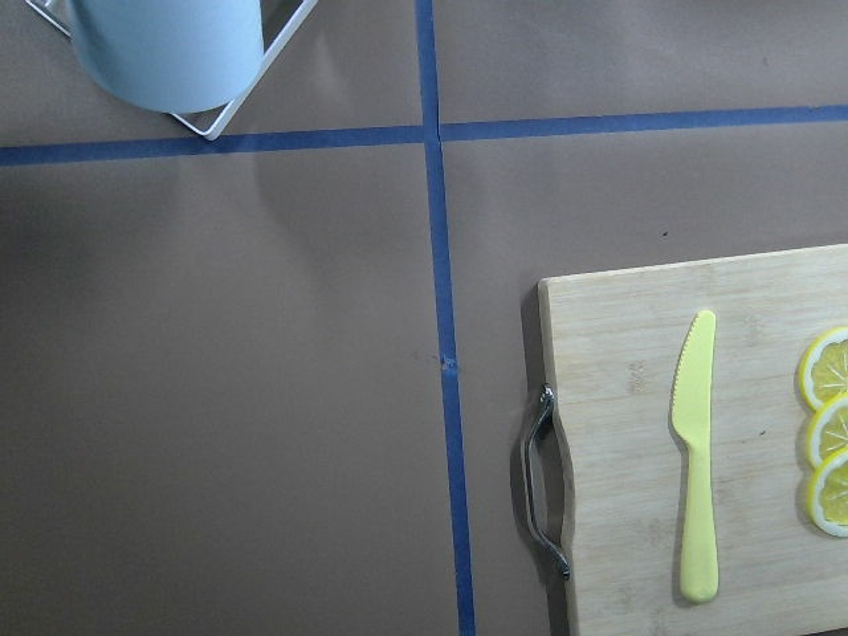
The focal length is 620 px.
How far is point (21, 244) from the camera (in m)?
0.332
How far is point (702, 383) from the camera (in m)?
0.361
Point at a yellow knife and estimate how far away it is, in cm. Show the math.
Pixel: (693, 380)
Edge pixels: (694, 321), (695, 602)
Apparent span = √((695 - 694)² + (602 - 321)²) = 281 px
Physical span ≈ 16.7 cm
Distance from the camera = focal length × physical span / apparent span = 620 × 16.7 / 281 = 36.8 cm
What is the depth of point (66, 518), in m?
0.340
